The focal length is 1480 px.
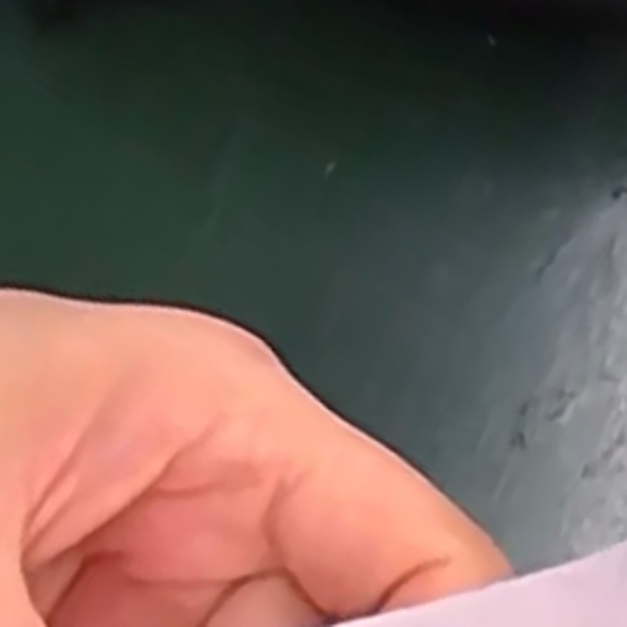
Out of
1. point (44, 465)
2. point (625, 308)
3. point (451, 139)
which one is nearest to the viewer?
point (44, 465)

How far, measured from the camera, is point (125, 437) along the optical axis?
0.590ft

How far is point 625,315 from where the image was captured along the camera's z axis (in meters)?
0.349

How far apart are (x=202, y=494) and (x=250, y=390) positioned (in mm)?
14

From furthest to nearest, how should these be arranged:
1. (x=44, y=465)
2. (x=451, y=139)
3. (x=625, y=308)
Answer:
(x=451, y=139) → (x=625, y=308) → (x=44, y=465)

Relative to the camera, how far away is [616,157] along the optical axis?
384mm

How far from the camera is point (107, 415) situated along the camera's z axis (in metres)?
0.181

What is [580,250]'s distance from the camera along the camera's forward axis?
36.1cm

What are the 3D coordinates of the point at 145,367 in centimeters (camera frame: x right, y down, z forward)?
(-2.1, 0.7, 18.6)

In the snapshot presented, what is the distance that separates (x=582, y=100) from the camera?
1.314 ft

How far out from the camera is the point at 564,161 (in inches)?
15.03

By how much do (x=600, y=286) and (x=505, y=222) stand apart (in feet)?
0.102

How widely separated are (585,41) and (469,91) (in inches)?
1.49

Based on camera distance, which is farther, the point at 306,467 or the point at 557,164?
the point at 557,164

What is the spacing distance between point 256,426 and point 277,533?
1.3cm

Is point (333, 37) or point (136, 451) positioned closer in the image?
point (136, 451)

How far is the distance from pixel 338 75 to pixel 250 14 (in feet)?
0.109

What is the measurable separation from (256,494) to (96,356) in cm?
2.7

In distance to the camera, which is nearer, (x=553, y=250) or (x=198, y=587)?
(x=198, y=587)

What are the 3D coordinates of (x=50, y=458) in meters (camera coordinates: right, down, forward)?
(-0.031, 0.017, 0.177)

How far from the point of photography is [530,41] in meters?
0.410

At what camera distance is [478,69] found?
1.339ft

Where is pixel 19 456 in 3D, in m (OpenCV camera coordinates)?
(-0.034, 0.017, 0.175)
